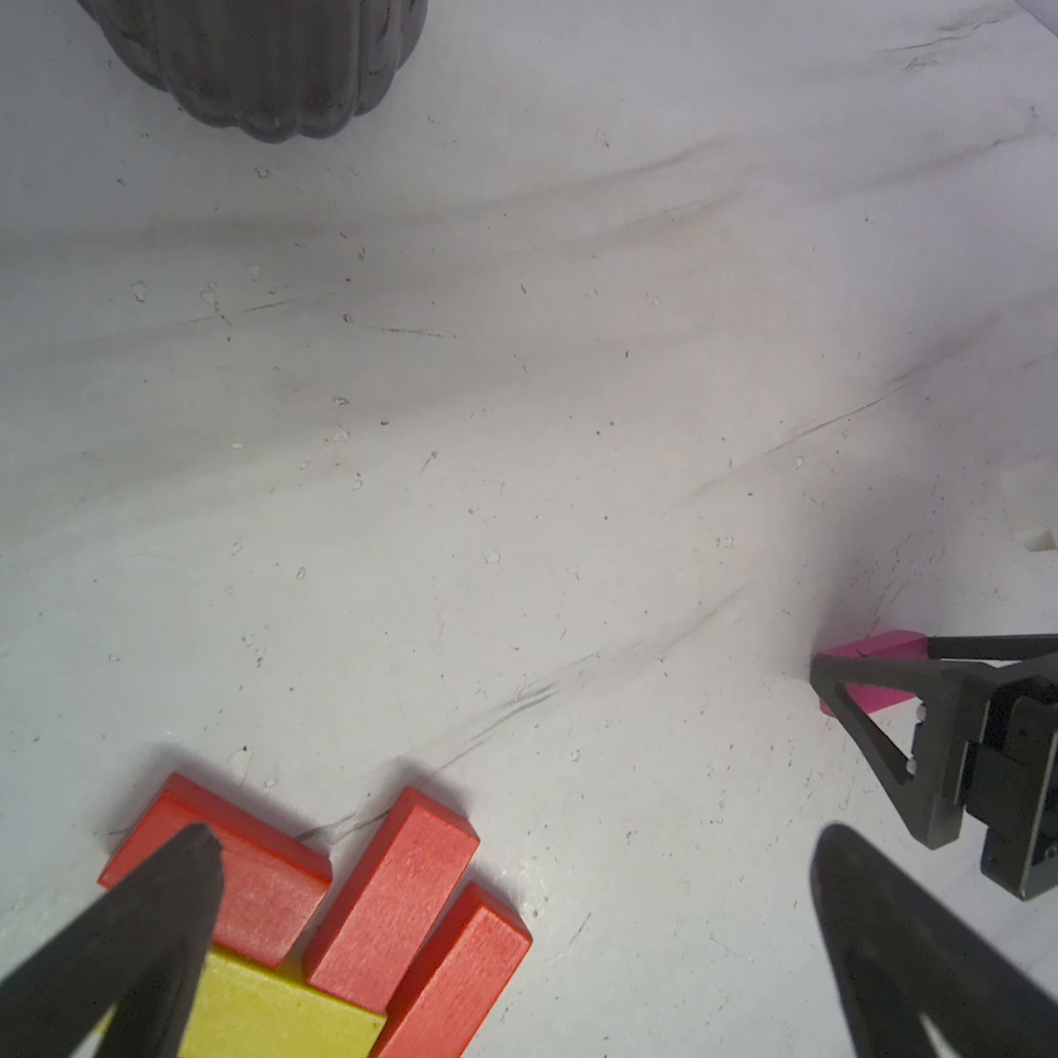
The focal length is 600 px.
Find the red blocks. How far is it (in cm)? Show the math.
Position in the image: (398, 890)
Endpoints: (349, 879), (431, 929)
Apparent size = √((431 − 349)² + (929 − 879)²) = 96 px
Real size ≈ 3.3 cm
Distance = focal length × real size / apparent size = 600 × 3.3 / 96 = 20.6 cm
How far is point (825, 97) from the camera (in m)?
0.286
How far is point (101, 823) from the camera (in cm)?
18.0
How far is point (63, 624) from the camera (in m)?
0.176
